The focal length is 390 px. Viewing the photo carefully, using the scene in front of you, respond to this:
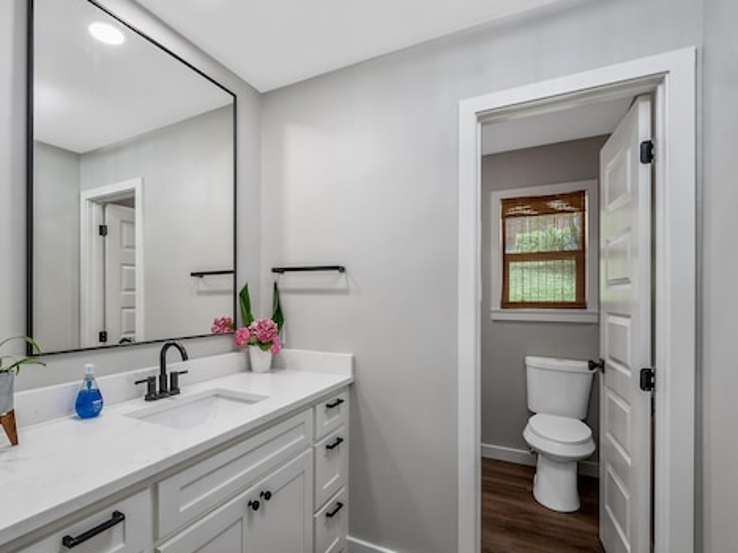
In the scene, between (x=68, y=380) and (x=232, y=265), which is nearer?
(x=68, y=380)

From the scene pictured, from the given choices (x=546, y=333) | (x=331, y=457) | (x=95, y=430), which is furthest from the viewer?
(x=546, y=333)

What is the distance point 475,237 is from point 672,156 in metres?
0.68

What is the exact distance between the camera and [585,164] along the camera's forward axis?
3.05 metres

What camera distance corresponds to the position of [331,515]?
173 cm

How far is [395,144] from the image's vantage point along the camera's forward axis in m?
1.93

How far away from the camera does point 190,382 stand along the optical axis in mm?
1673

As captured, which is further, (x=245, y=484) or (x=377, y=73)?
(x=377, y=73)

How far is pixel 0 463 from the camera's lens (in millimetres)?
838

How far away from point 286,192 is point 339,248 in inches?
18.2

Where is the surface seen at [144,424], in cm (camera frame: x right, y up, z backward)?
(-72, -47, -115)

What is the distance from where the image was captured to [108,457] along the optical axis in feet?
2.91

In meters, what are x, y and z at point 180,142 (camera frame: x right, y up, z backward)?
(-0.87, 0.61, -1.73)

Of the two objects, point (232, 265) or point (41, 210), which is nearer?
point (41, 210)

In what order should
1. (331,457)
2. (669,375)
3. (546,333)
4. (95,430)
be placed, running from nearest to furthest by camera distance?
(95,430) → (669,375) → (331,457) → (546,333)

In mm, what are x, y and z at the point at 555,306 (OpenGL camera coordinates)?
(1330, -231, -3064)

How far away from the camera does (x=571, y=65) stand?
1.67 m

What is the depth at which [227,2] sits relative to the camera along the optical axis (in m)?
1.56

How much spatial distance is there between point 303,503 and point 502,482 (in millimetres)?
1782

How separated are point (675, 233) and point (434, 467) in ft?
4.21

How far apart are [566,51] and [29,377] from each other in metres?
2.25

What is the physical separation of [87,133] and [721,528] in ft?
7.96

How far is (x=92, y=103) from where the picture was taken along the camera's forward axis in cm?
136
